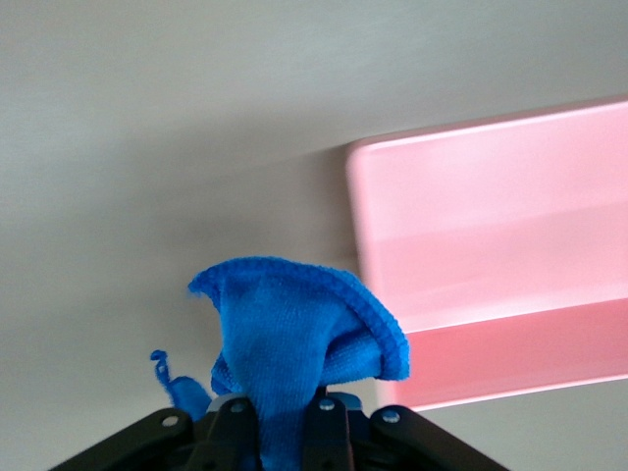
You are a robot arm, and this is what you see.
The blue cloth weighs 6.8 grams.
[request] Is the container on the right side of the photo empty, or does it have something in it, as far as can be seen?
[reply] The part of it in view looks empty.
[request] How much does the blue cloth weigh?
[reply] 6.8 grams
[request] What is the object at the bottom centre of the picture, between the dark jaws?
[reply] It is a blue cloth.
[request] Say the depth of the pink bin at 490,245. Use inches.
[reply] 15.2 inches
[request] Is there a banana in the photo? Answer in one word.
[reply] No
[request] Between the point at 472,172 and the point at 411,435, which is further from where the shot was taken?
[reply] the point at 472,172
